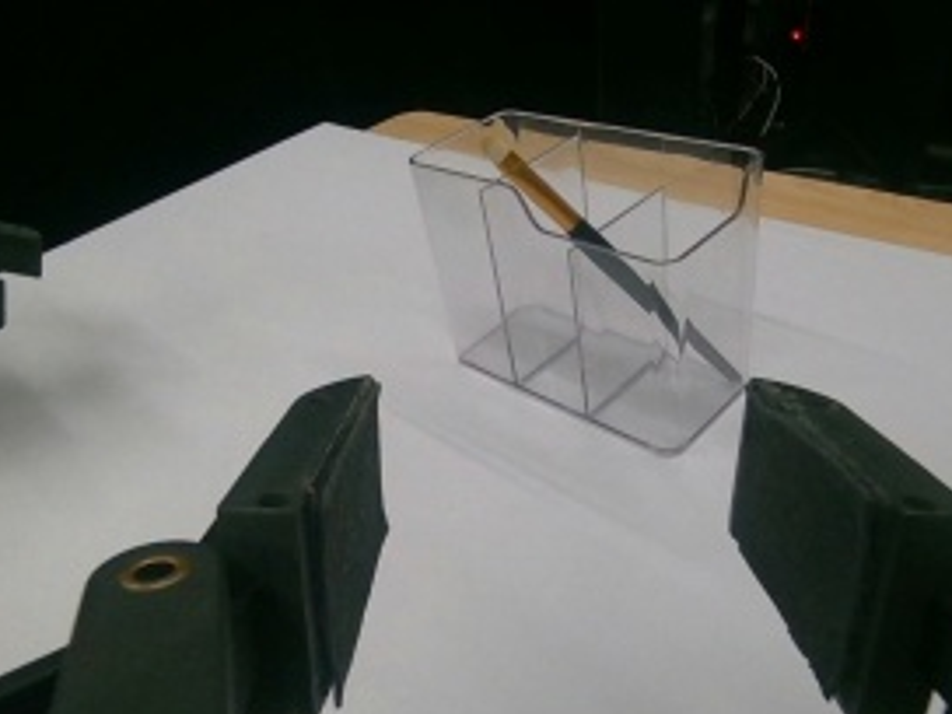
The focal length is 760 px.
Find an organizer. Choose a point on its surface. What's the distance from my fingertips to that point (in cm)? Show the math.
Where the fingertips would meet: at (559, 464), depth ~ 11.2 cm
Organizer: at (586, 278), depth ~ 27.1 cm
Forward = object depth - fingertip depth = 27.1 - 11.2 = 15.9 cm
Right of the fingertips ~ 2.2 cm
Down from the fingertips ~ -5.7 cm
Straight-line distance = sqrt(forward**2 + right**2 + down**2) = sqrt(15.9**2 + 2.2**2 + (-5.7)**2) = 17.0 cm
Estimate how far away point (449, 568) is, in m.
0.27
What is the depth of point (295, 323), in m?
0.42
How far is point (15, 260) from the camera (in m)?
0.36
